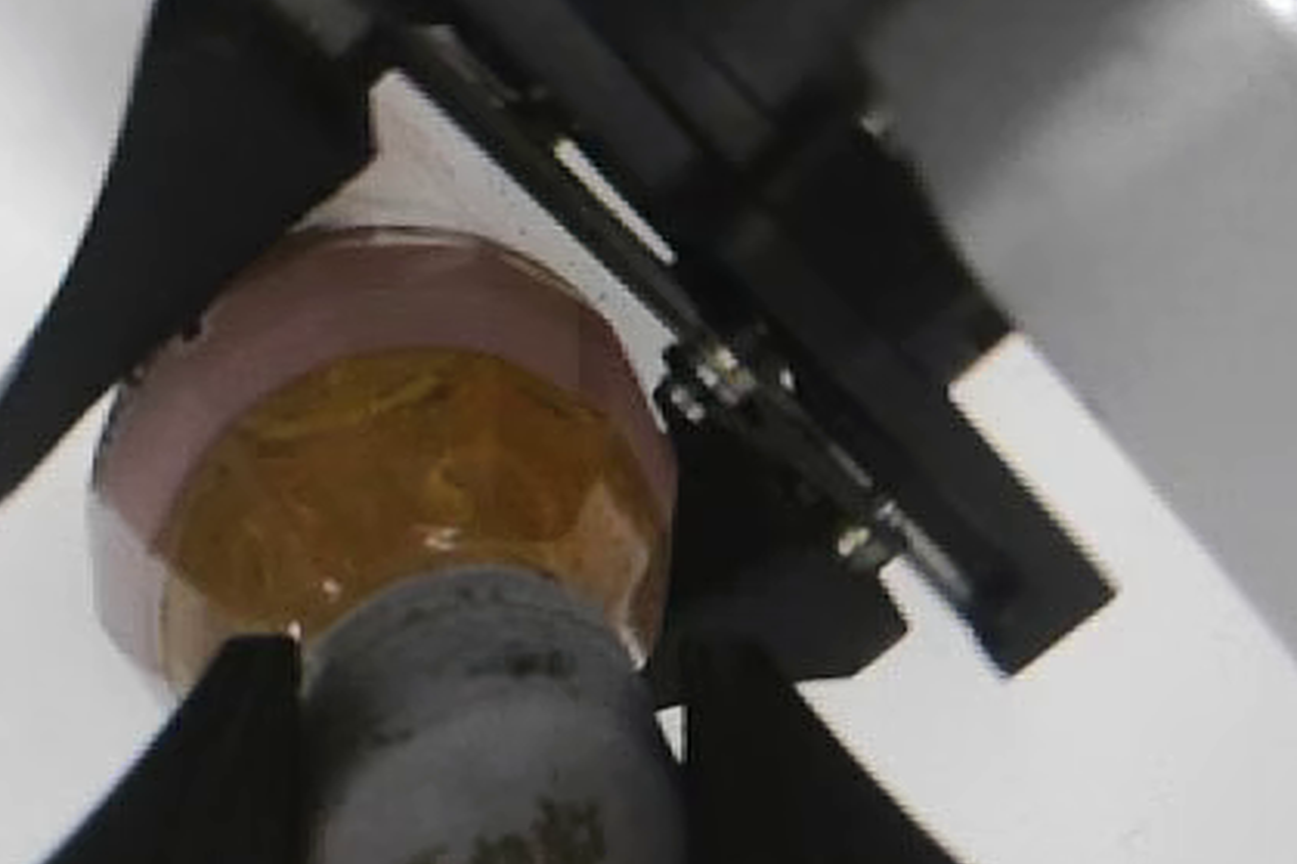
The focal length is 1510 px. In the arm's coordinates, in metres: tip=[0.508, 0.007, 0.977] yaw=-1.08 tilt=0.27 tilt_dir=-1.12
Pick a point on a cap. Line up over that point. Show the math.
Cap: at (490, 834)
Where the gripper would land: (497, 770)
Offset right in the image ≈ -0.005 m
Offset up in the image ≈ 0.006 m, ignoring height (the point only appears below the landing spot because of the viewpoint)
Image right, in the arm's axes = (cos(yaw), sin(yaw)) = (cos(-1.08), sin(-1.08)) = (0.471, -0.882)
Image up, in the arm's axes = (-sin(yaw), cos(yaw)) = (0.882, 0.471)
Move = offset right · image right + offset up · image up = -0.005 · (0.471, -0.882) + 0.006 · (0.882, 0.471) = (0.003, 0.007) m
Target = tip + move = (0.508, 0.007) + (0.003, 0.007) = (0.511, 0.014) m
Length of the move = √(0.003² + 0.007²) = 0.008 m
Lined up to begin with (within 0.02 m)? 0.008 < 0.02, so yes
